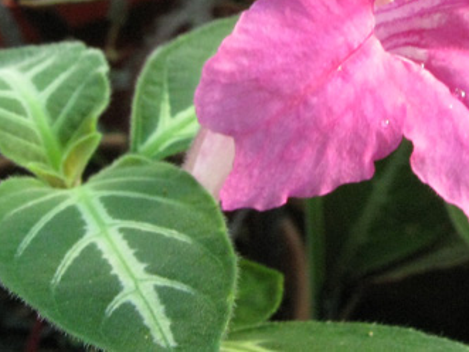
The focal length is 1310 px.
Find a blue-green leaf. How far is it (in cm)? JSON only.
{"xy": [173, 91], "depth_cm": 15.2}
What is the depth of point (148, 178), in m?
0.131
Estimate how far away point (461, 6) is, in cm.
14.0
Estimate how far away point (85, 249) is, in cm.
12.1
